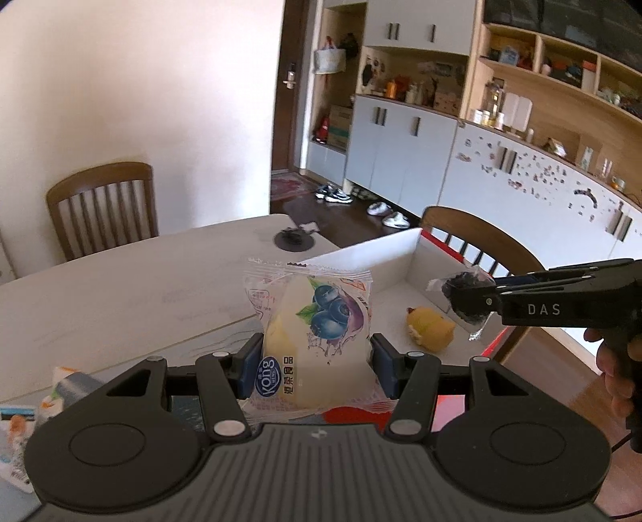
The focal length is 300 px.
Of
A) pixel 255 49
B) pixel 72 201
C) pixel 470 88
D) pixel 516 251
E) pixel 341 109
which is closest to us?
pixel 516 251

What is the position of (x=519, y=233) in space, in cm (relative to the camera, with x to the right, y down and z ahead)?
(118.5, -20.6, 148.9)

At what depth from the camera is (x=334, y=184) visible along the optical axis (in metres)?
2.732

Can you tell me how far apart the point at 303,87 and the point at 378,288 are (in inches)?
108.96

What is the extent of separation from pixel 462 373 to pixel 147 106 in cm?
116.6

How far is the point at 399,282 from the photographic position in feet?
1.603

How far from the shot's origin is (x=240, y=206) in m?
1.318

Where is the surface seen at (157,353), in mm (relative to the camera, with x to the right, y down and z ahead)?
(-202, 106, 326)

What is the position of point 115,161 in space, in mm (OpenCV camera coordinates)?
(-741, -387, 866)

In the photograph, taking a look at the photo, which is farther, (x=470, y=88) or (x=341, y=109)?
(x=341, y=109)

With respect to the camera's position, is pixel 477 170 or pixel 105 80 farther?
pixel 477 170

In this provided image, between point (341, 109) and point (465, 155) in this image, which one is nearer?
point (465, 155)

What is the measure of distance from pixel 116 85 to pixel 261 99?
1.956 feet

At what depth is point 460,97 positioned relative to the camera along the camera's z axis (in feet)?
5.011

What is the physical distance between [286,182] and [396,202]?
3.690 feet

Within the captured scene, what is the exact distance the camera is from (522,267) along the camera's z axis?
615 mm

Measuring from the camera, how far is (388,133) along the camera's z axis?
205.1 centimetres

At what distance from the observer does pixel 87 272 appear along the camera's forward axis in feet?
1.377

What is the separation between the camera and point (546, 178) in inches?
49.34

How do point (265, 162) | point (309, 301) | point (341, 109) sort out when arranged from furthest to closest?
point (341, 109) → point (265, 162) → point (309, 301)

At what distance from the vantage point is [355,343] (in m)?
0.122

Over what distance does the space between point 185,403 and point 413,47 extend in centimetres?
227.0

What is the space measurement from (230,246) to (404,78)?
2.315 meters
